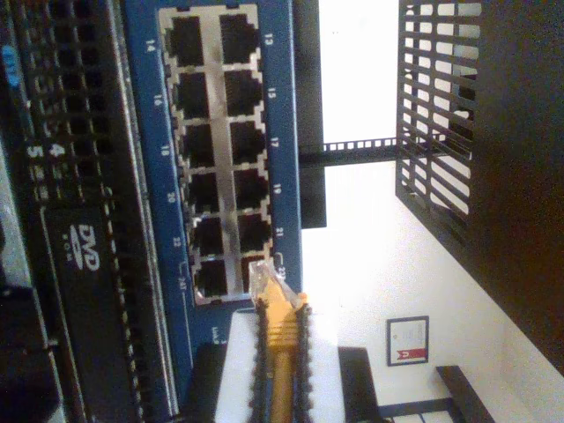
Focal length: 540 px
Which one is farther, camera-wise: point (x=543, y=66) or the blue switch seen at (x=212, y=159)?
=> point (x=543, y=66)
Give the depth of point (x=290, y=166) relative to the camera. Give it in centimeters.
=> ~15.9cm
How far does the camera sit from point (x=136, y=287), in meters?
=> ~0.154m
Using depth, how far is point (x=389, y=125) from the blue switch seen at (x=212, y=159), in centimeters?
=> ~286.2cm
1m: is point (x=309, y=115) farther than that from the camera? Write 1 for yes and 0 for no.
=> 1
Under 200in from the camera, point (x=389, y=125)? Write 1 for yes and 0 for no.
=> 1
